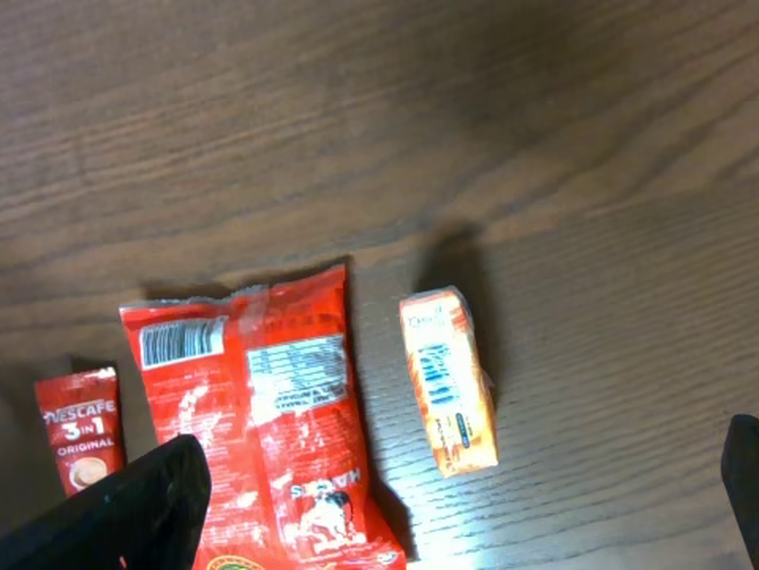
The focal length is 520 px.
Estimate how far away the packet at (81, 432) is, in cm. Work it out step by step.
Real size: about 3.4 cm
Edges: (49, 439), (119, 425)
Size in the image = sqrt((119 - 49)^2 + (439 - 425)^2) = 71 px
Depth = focal length * real size / size in the image = 520 * 3.4 / 71 = 24.9 cm
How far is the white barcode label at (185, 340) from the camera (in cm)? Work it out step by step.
Real size: about 4.0 cm
Edges: (141, 348), (222, 334)
Size in the image = sqrt((222 - 141)^2 + (348 - 334)^2) = 82 px
Depth = focal length * real size / size in the image = 520 * 4.0 / 82 = 25.4 cm
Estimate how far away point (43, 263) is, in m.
0.27
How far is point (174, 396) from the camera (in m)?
0.23
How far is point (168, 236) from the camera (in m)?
0.26
